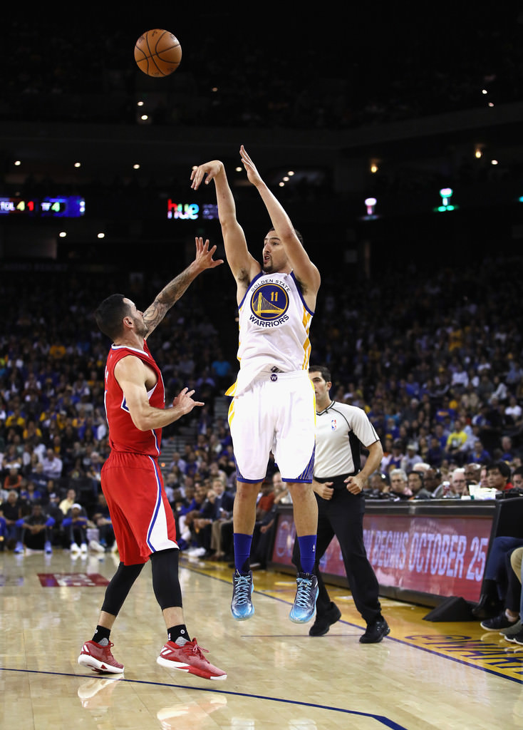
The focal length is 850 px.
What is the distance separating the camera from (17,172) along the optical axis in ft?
106

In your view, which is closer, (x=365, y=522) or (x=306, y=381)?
(x=306, y=381)

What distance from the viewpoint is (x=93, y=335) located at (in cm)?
2755

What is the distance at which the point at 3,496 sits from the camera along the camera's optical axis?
60.8ft

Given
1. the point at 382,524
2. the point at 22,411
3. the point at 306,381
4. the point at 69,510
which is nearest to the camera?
the point at 306,381

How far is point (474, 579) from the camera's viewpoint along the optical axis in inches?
334

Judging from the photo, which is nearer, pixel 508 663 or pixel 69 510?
pixel 508 663

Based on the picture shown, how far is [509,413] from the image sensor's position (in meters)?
18.7

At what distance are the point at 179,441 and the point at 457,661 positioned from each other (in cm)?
1879

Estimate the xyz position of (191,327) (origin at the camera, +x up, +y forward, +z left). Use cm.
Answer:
(128, 2917, 241)

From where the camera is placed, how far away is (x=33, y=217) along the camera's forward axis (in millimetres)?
28094

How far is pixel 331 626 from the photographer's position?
844 centimetres

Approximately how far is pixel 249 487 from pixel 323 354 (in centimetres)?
2235

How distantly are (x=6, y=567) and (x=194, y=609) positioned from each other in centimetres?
621

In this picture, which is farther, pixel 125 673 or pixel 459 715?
pixel 125 673

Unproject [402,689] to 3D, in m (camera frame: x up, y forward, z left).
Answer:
(-2.09, 5.50, -0.91)

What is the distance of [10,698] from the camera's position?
5184 millimetres

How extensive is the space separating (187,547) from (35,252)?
61.5ft

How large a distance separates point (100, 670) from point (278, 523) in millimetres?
8496

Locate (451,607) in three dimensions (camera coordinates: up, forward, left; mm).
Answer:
(-2383, 8359, -1865)

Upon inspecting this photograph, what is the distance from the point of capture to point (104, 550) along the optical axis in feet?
58.0

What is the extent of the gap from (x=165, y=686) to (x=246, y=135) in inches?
1026

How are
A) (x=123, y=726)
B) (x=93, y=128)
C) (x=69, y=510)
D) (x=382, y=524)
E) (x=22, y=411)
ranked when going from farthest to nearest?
(x=93, y=128), (x=22, y=411), (x=69, y=510), (x=382, y=524), (x=123, y=726)
